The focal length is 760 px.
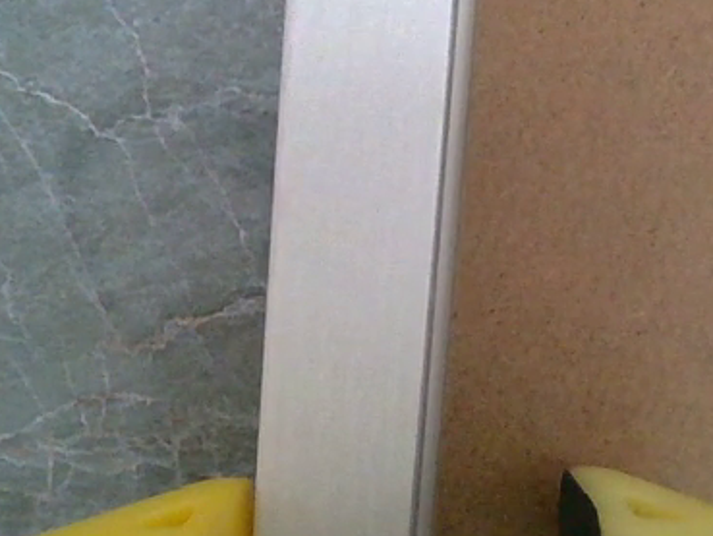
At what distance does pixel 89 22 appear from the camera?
104mm

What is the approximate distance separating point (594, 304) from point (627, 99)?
30mm

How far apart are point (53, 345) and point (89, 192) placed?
0.074ft

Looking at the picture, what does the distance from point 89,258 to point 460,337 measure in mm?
54

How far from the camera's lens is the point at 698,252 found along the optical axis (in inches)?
4.29

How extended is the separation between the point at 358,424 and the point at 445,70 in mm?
39

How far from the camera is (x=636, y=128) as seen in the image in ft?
0.351

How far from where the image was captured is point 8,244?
10.9cm

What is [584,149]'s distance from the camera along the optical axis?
0.351 ft

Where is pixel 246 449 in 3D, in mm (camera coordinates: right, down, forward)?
(-16, 26, 114)

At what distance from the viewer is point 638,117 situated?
0.107 metres

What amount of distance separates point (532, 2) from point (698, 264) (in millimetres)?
45

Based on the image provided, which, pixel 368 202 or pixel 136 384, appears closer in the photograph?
pixel 368 202

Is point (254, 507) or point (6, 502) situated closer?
point (254, 507)

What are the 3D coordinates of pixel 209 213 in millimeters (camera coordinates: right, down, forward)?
(-21, -8, 108)

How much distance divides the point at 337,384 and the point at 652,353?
55 millimetres

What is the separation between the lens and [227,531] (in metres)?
0.082

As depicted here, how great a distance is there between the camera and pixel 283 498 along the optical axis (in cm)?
8.5

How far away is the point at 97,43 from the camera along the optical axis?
105 millimetres

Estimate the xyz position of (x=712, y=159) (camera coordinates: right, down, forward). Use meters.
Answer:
(0.052, -0.016, 0.108)

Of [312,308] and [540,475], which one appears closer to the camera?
[312,308]
